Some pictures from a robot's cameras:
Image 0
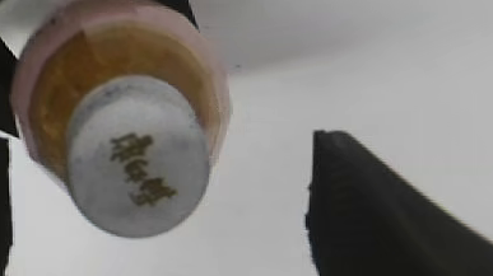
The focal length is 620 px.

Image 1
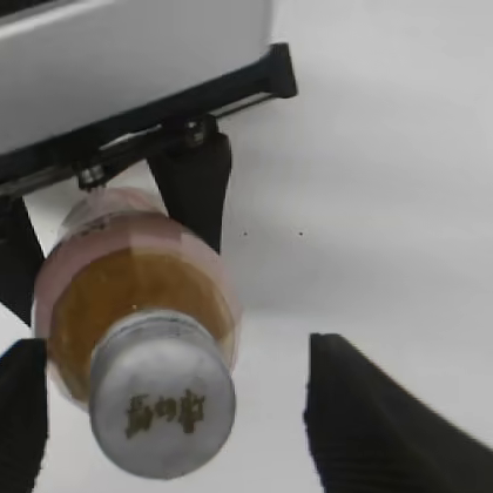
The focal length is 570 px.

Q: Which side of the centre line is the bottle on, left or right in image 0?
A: left
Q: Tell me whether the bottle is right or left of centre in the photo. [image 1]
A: left
